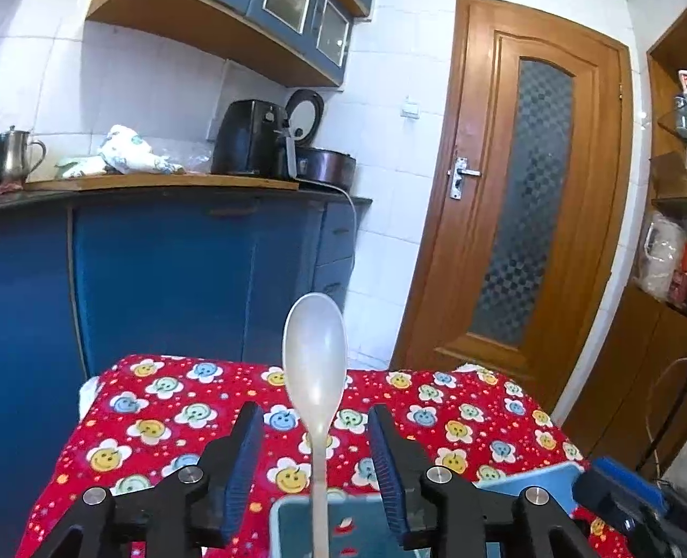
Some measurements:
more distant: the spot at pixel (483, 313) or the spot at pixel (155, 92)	The spot at pixel (483, 313)
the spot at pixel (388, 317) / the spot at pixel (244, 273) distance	0.89 m
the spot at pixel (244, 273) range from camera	0.80 m
